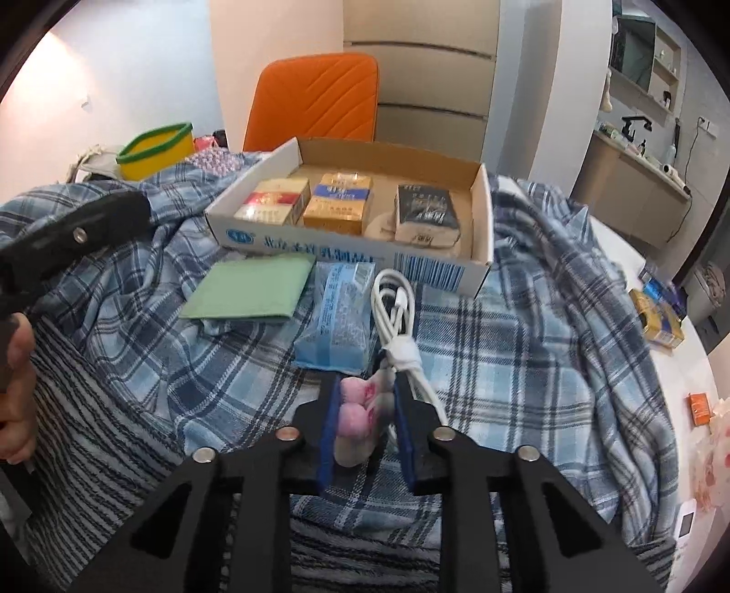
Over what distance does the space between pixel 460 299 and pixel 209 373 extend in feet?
0.575

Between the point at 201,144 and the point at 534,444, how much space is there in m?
3.080

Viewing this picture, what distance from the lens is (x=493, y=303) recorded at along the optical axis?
19.2 cm

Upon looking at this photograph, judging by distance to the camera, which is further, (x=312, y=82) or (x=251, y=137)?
(x=251, y=137)

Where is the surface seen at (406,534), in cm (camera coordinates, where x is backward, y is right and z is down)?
(-10.1, 2.0, 10.9)

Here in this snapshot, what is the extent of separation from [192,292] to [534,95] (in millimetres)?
1363

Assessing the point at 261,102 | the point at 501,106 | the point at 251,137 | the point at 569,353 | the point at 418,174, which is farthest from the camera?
the point at 501,106

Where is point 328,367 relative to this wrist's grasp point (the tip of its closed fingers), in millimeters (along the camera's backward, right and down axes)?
(-21, -21, -4)

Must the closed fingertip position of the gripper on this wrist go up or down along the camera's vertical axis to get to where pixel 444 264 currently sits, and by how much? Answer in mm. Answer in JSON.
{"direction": "up", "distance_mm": 65}

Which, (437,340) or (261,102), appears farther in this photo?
(261,102)

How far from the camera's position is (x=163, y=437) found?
4.66 inches

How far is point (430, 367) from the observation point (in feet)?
0.547

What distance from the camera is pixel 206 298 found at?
18.2cm

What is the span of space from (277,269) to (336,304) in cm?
6.8

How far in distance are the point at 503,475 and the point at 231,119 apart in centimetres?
194.2

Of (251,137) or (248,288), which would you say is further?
(251,137)

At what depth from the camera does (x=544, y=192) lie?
311 mm

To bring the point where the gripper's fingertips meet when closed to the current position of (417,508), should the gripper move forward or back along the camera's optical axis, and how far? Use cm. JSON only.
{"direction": "back", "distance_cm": 2.0}

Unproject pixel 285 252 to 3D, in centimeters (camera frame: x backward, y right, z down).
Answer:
(-21.8, -6.4, -4.4)

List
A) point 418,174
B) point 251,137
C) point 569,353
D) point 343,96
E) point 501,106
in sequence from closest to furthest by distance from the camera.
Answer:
point 569,353 < point 418,174 < point 343,96 < point 251,137 < point 501,106

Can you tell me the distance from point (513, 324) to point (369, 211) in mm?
168

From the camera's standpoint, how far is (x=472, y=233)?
9.85 inches

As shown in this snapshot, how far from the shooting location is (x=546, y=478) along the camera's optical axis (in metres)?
0.052

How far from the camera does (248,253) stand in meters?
0.235

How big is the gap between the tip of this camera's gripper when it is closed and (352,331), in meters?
0.033

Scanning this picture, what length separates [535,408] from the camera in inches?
5.73

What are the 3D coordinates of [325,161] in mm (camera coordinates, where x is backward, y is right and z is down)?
(-327, -52, -190)
